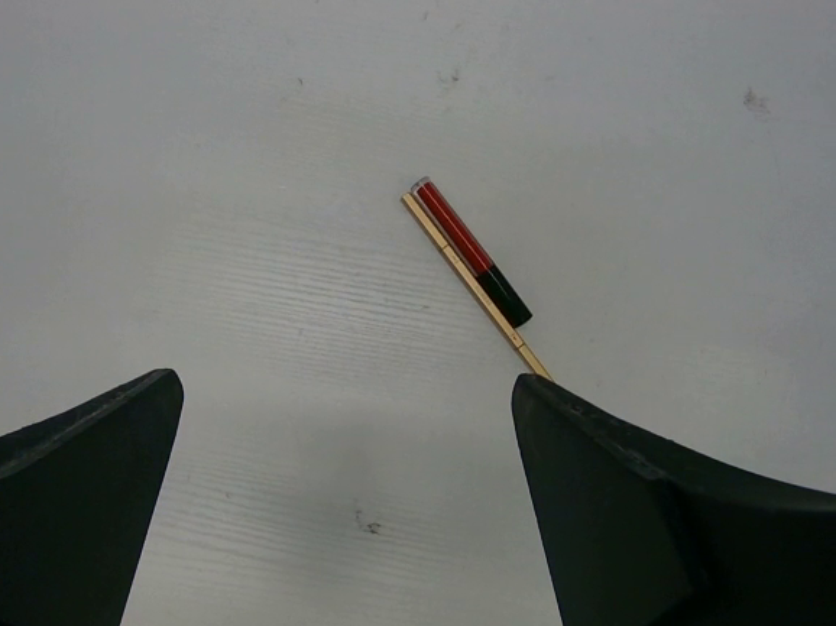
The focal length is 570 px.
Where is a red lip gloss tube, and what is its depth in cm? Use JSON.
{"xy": [491, 279], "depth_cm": 32.7}
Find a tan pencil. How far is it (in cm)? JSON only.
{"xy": [425, 223], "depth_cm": 33.2}
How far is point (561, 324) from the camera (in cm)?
33.5
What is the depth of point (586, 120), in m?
0.348
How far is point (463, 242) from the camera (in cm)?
32.9
